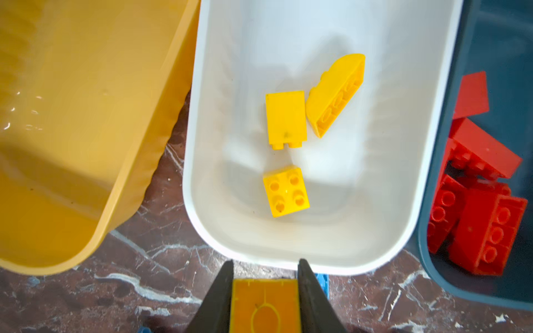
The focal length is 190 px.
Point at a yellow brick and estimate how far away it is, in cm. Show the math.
Location: (286, 104)
Edges: (267, 122), (305, 119)
Apparent span = √((305 − 267)² + (122 − 119)²) = 38 px
True span ≈ 3.1 cm
Distance = focal length × true span ÷ apparent span = 190 × 3.1 ÷ 38 = 15.5 cm
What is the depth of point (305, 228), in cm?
17.8
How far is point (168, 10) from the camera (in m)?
0.171
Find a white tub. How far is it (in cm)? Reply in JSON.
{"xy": [267, 45], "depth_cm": 17.7}
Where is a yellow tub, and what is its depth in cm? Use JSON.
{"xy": [97, 60], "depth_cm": 17.4}
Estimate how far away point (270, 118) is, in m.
0.153
